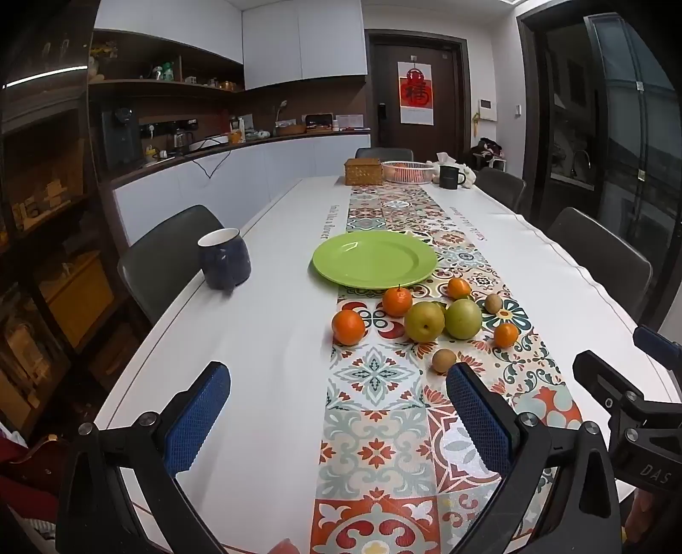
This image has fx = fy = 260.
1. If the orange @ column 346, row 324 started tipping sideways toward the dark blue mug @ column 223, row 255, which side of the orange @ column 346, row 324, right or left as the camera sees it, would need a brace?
left
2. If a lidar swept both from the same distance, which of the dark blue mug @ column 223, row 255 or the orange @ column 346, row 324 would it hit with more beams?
the dark blue mug
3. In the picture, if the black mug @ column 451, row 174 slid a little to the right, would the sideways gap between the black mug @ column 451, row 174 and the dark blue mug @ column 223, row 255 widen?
yes
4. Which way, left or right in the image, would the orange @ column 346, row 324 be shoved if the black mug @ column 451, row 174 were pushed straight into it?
left
